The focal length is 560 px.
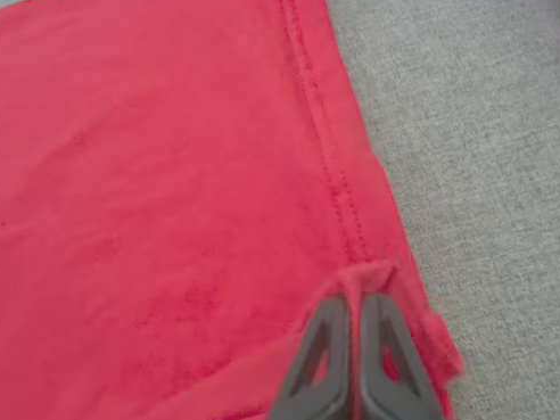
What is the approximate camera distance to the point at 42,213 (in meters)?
0.21

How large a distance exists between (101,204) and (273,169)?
6.1cm

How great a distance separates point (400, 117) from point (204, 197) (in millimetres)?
73

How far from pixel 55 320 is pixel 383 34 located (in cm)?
15.8

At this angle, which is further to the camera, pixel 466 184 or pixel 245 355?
pixel 466 184

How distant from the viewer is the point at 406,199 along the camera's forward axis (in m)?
0.18

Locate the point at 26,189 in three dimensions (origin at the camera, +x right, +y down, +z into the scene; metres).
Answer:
(-0.087, -0.006, 0.216)

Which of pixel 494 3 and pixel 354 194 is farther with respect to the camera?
pixel 494 3

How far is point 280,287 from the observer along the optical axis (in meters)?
0.16

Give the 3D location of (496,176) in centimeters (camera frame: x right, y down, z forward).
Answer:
(6.9, -1.1, 17.3)

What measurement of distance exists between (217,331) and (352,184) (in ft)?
0.19

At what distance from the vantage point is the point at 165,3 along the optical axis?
0.811 ft

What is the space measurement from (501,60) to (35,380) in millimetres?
186

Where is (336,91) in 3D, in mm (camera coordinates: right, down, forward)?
(20, -39, 195)

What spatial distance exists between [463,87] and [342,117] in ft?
0.16

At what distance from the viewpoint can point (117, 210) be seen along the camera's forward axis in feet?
0.66

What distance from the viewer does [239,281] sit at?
16.8cm

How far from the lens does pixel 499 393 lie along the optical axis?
0.14m

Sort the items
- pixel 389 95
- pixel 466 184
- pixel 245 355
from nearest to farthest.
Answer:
pixel 245 355 < pixel 466 184 < pixel 389 95

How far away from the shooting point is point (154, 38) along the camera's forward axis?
241 mm

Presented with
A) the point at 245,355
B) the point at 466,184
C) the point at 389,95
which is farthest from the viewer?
the point at 389,95

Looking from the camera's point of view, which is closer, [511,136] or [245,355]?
[245,355]

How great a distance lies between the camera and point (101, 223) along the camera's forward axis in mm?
199
